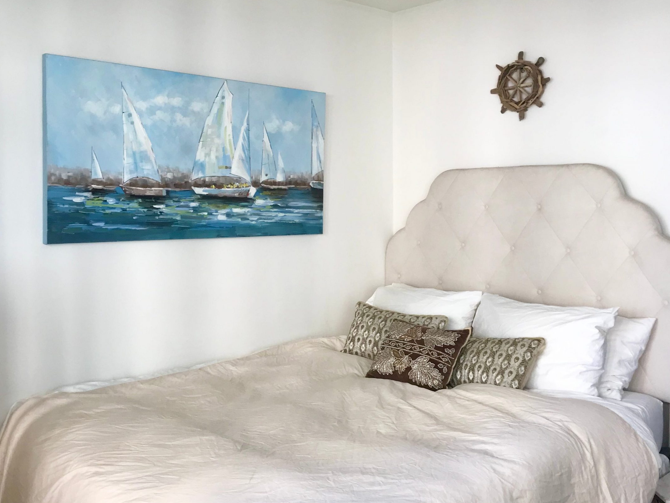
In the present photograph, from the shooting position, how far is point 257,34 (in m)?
3.25

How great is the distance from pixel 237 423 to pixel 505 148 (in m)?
1.96

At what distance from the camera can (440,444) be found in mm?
2148

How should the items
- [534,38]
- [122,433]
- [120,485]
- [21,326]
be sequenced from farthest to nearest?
[534,38] → [21,326] → [122,433] → [120,485]

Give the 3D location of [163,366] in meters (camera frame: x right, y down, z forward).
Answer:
(-0.77, 0.52, 2.97)

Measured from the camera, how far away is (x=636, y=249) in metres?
2.85

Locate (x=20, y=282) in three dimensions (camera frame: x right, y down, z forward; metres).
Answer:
(-1.20, 0.12, 2.52)

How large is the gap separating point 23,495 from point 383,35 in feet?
9.68

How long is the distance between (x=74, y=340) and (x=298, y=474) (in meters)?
1.29

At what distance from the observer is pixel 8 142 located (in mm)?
2452

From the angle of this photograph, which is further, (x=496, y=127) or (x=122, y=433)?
(x=496, y=127)

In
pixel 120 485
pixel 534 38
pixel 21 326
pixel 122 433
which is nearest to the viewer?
pixel 120 485

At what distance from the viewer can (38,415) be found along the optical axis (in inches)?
92.8

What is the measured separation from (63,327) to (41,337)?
0.31ft

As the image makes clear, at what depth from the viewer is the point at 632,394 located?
281 centimetres

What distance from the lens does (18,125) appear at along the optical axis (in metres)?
2.48

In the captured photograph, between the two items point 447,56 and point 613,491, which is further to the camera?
point 447,56

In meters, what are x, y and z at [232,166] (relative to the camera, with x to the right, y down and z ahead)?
(-0.48, -0.40, 3.13)

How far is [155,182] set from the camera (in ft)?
9.37

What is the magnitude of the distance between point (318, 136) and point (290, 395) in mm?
1462

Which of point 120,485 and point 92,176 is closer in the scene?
point 120,485

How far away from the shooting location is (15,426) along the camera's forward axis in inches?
93.4

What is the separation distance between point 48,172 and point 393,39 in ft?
7.17
